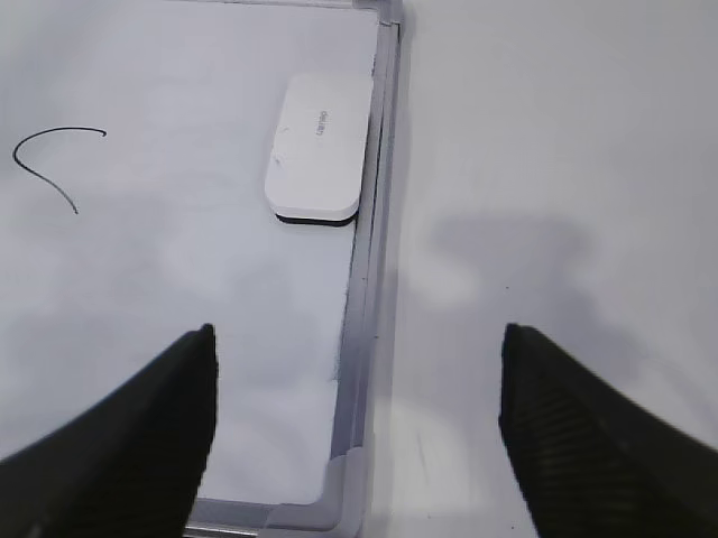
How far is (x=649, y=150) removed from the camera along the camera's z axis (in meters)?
0.421

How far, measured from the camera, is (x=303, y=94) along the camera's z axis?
0.396m

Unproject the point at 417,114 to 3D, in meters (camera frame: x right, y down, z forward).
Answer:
(0.045, -0.107, 0.442)

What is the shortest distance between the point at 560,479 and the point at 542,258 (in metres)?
0.293

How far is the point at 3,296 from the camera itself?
0.338 m

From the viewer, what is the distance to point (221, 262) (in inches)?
13.91

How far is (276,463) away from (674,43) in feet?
1.601

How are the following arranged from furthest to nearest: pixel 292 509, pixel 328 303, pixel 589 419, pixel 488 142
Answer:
pixel 488 142 → pixel 328 303 → pixel 292 509 → pixel 589 419

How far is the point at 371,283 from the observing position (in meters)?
0.347

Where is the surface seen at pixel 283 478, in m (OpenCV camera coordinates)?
(-0.039, 0.115, 0.277)

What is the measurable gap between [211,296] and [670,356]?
27.7 cm

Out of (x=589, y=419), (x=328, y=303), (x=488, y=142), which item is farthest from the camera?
(x=488, y=142)

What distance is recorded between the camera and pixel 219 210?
14.86 inches

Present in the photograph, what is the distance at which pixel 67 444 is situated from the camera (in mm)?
74

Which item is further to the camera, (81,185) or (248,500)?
(81,185)

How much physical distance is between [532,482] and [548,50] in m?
0.463

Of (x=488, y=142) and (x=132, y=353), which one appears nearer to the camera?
(x=132, y=353)

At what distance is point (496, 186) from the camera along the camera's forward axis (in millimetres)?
401

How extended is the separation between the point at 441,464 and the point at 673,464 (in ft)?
0.791

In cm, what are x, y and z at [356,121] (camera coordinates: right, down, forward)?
(-0.4, -8.7, 37.9)

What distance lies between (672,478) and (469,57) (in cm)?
46.1

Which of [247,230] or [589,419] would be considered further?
[247,230]

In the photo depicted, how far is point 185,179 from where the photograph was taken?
392 millimetres
